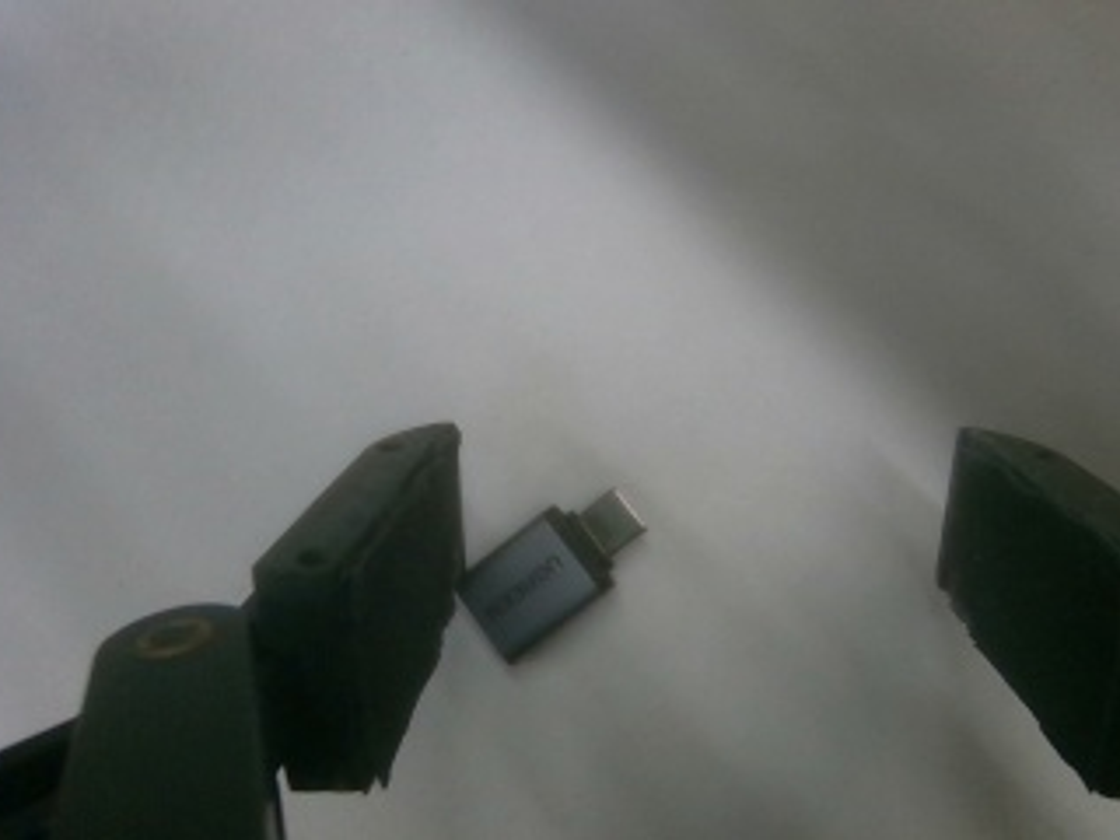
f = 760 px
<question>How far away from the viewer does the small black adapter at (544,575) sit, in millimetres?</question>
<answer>106 mm</answer>
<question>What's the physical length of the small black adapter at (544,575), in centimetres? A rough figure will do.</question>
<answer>3 cm</answer>
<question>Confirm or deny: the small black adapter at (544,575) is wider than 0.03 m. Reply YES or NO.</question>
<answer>NO</answer>
